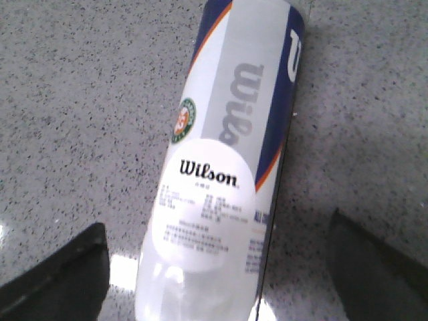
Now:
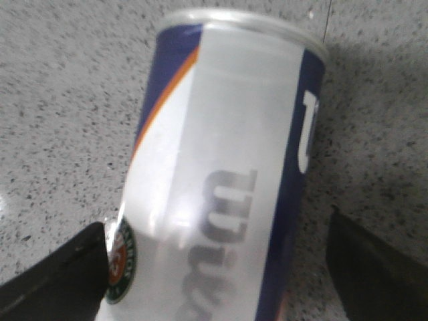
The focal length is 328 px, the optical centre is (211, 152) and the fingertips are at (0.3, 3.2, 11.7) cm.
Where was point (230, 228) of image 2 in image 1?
[248, 94]
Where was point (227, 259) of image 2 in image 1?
[247, 110]
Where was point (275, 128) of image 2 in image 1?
[274, 44]
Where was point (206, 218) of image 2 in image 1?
[235, 87]
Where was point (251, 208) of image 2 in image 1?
[260, 85]
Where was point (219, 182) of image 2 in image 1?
[243, 69]
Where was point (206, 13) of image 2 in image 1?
out of view
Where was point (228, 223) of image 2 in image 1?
[247, 91]
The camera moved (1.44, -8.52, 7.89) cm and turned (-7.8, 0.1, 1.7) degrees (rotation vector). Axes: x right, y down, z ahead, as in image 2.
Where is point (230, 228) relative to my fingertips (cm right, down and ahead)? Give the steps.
Match in image 1: (248, 94)
Lens distortion: small
Corrected for the turn = (248, 94) rotated by (7.8, -0.1, -1.7) degrees = (246, 45)
Parallax in y = 45 − 228 = -183 px
Pixels from centre = 45 − 152 = -107 px
Depth = (focal length × move down − pixels from centre × move ahead) ÷ parallax = (328 × (-8.52) − (-107) × 7.89) ÷ (-183) = (-2794.56 − (-844.23)) ÷ (-183) = -1950.33 ÷ (-183) = 10.7 cm
Right of the camera = (x − centre x) × depth ÷ focal length = (230 − 211) × 10.7 ÷ 328 = 0.6 cm
Down from the camera = (y − centre y) × depth ÷ focal length = (228 − 152) × 10.7 ÷ 328 = 2.5 cm
From the fingertips = (right, down, depth) − fingertips = (0.6, 2.5, 10.7) − (0.3, 3.2, 11.7) = (0.3, -0.7, -1.0) cm
Would closing now pinch that exact spot? maybe
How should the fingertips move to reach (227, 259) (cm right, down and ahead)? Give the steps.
Match in image 1: (247, 110)
Lens distortion: small
Corrected for the turn = (247, 110) rotated by (7.8, -0.1, -1.7) degrees = (245, 62)
Parallax in y = 62 − 259 = -197 px
Pixels from centre = 62 − 152 = -90 px
Depth = (focal length × move down − pixels from centre × move ahead) ÷ parallax = (328 × (-8.52) − (-90) × 7.89) ÷ (-197) = (-2794.56 − (-710.1)) ÷ (-197) = -2084.46 ÷ (-197) = 10.6 cm
Right of the camera = (x − centre x) × depth ÷ focal length = (227 − 211) × 10.6 ÷ 328 = 0.5 cm
Down from the camera = (y − centre y) × depth ÷ focal length = (259 − 152) × 10.6 ÷ 328 = 3.5 cm
From the fingertips = (right, down, depth) − fingertips = (0.5, 3.5, 10.6) − (0.3, 3.2, 11.7) = (0.2, 0.3, -1.1) cm
Would closing now pinch that exact spot? yes
